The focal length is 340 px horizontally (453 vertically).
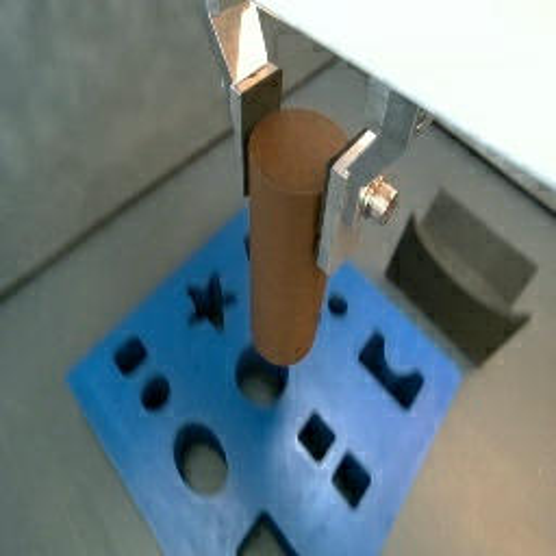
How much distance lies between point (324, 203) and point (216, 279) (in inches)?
7.93

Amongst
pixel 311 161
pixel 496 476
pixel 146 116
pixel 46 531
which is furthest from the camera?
pixel 146 116

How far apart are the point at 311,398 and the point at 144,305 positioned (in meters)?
0.151

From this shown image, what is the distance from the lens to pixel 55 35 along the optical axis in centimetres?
33.7

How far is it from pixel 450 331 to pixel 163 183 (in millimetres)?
351

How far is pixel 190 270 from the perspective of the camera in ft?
1.006

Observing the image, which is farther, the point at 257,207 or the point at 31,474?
the point at 31,474

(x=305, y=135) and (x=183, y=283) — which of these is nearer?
(x=305, y=135)

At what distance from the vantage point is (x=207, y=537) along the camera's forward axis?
0.719 ft

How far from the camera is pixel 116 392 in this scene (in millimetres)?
255

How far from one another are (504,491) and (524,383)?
0.301 ft

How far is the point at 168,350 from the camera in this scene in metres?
0.272

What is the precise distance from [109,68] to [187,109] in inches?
3.70

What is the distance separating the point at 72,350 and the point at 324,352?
0.235 meters

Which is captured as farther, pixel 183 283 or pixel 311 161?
pixel 183 283

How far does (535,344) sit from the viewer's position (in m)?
0.357

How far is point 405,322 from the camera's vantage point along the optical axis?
0.299 m

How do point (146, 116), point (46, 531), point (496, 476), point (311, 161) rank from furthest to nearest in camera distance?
point (146, 116)
point (496, 476)
point (46, 531)
point (311, 161)

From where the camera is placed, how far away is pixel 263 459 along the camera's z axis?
24.2 centimetres

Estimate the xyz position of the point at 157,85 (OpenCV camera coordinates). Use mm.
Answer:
(-136, -174, 403)

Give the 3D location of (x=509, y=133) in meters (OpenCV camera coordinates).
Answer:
(0.044, -0.020, 0.062)

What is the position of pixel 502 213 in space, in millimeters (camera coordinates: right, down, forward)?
(304, -66, 443)

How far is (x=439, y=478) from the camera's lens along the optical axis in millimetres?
291
